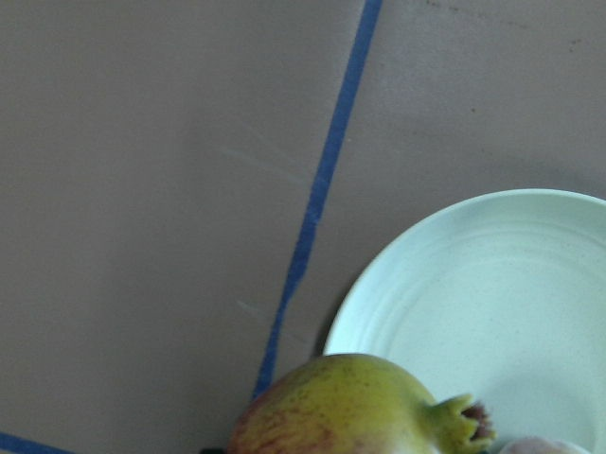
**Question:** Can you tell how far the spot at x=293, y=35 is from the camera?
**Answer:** Around 26.9 cm.

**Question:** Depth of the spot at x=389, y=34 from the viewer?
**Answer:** Around 26.8 cm.

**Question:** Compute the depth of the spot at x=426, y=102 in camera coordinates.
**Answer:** Around 26.7 cm.

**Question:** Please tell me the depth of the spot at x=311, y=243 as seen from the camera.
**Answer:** Around 26.6 cm.

